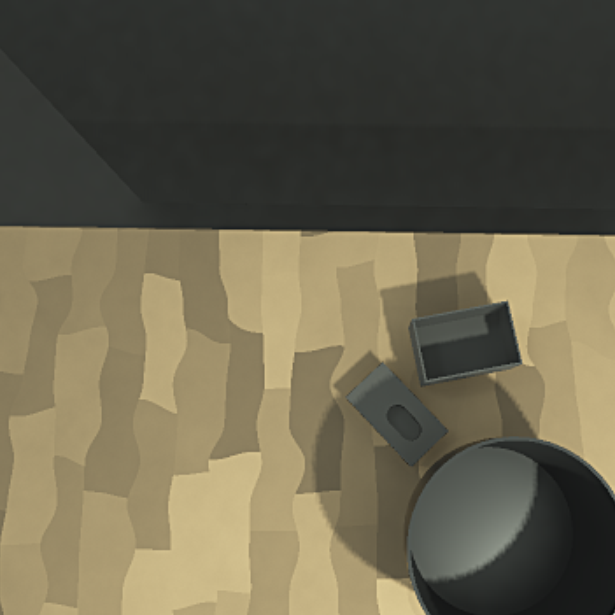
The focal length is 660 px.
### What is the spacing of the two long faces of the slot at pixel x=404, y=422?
2.3 cm

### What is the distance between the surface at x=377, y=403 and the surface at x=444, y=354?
9.5 cm

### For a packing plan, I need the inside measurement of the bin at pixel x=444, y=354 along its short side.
6.3 cm

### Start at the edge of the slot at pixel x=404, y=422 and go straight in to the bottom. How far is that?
1.8 cm

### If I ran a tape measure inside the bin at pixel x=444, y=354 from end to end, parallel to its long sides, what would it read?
9.7 cm

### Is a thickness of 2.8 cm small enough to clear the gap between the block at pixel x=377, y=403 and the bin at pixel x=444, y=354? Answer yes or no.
no

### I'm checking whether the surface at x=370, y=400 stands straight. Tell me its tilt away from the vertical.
90°

